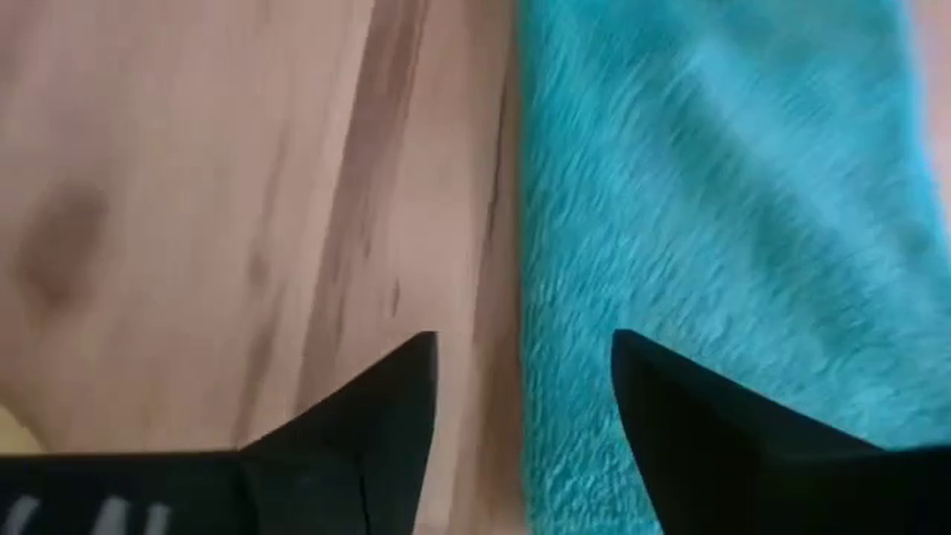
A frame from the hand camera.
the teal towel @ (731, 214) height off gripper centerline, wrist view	0.7 inches up.
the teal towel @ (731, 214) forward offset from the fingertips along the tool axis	2.0 inches.
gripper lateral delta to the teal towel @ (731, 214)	2.7 inches to the right.
